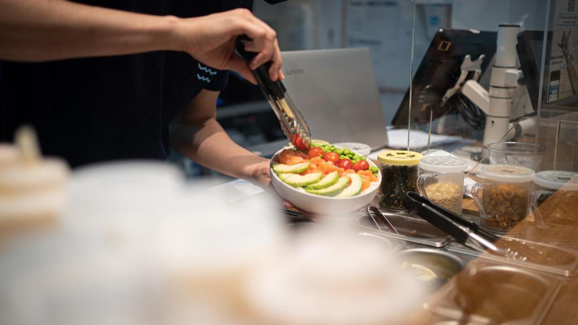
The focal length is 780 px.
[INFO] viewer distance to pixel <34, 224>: 70.8 centimetres
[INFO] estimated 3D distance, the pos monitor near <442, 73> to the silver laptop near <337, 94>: 29.5 centimetres
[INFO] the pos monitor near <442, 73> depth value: 180.1 centimetres
